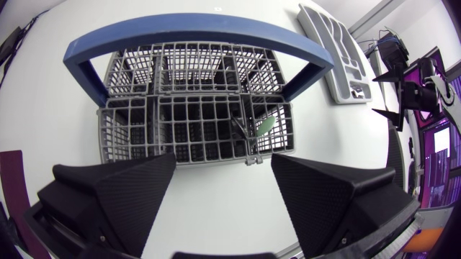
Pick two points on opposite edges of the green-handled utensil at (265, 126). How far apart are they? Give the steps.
True span ~ 2.7 cm
Edges: (257, 137), (274, 116)
Span in the image = sqrt((274 - 257)**2 + (137 - 116)**2) = 27 px
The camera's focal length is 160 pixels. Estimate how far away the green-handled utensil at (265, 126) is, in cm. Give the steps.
Distance from the camera = focal length * true span / span in the image = 160 * 2.7 / 27 = 16.0 cm
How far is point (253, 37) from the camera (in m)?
0.081
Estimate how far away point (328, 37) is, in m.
0.413
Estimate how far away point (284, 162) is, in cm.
9.1
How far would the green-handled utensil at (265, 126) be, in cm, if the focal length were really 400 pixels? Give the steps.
Distance from the camera = focal length * true span / span in the image = 400 * 2.7 / 27 = 40.0 cm
